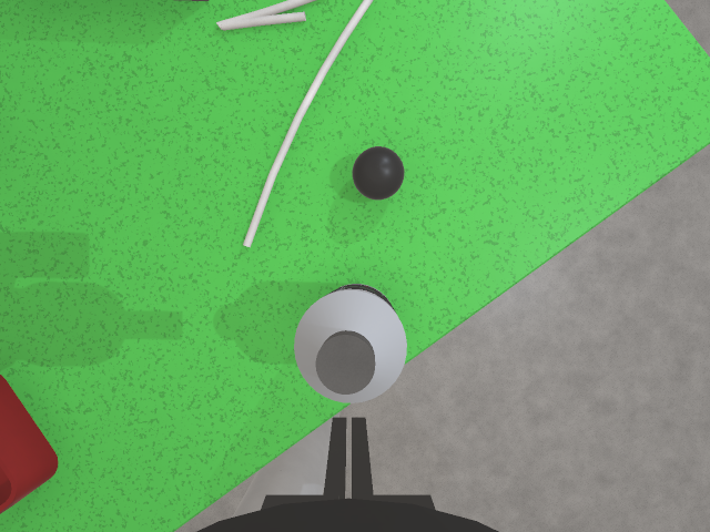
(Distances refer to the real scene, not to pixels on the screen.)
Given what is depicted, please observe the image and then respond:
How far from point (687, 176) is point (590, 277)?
1.411 feet

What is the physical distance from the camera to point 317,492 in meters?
0.450

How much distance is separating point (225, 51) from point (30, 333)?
31.2 cm

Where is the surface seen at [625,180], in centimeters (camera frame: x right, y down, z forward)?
(23.1, -7.4, 32.2)

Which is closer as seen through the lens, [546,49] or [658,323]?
[546,49]

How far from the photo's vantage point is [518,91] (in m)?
0.326

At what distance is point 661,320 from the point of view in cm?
116.8

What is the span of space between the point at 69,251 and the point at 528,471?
134.0 centimetres

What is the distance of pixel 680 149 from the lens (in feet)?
1.049

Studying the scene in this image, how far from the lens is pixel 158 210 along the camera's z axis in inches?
13.34

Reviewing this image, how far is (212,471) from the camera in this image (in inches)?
13.20

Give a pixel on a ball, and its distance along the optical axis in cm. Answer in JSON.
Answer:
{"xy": [378, 173], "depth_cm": 28.8}

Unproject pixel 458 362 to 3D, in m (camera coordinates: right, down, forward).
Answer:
(0.330, 0.309, 1.194)

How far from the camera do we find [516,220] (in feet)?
1.067

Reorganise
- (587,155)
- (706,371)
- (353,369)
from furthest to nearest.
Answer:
(706,371) > (587,155) > (353,369)

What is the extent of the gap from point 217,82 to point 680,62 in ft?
1.316

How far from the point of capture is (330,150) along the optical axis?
333mm

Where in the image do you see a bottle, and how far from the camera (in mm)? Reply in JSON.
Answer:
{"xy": [351, 349], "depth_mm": 188}

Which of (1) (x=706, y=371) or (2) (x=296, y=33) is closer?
(2) (x=296, y=33)
